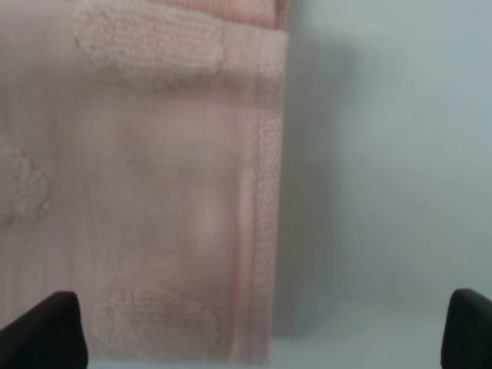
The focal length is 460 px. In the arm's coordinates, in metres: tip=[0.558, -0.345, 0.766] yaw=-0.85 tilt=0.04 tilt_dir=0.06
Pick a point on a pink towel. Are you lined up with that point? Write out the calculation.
Pink towel: pixel (141, 105)
Where the gripper would land: (259, 275)
Error right in the picture ≈ -0.031 m
Error up in the picture ≈ 0.048 m
Picture right, in the arm's axes = (cos(yaw), sin(yaw)) = (cos(-0.85), sin(-0.85)) = (0.660, -0.751)
Picture up, in the arm's axes = (-sin(yaw), cos(yaw)) = (0.751, 0.660)
Move = error right × picture right + error up × picture up = -0.031 × (0.660, -0.751) + 0.048 × (0.751, 0.660) = (0.016, 0.055) m
Target = tip + move = (0.558, -0.345) + (0.016, 0.055) = (0.574, -0.290) m
Distance to move = √(0.016² + 0.055²) = 0.057 m
Lined up (within 0.02 m)? 0.057 ≥ 0.02, so no
